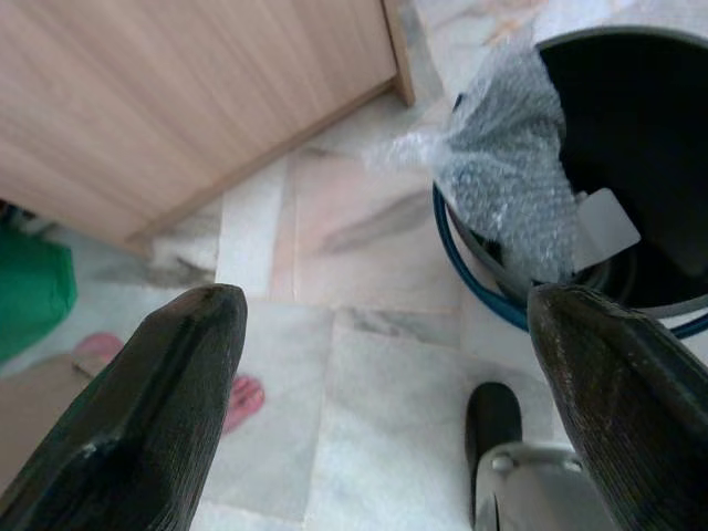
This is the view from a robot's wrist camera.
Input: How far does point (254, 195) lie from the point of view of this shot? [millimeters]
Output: 832 mm
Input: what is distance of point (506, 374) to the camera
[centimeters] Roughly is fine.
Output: 64 cm
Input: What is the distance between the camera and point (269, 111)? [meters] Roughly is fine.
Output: 0.67 m
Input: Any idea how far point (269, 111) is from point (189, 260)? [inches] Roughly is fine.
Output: 13 in
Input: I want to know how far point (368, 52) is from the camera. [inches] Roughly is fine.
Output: 26 in
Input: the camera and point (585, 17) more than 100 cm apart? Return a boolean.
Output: False
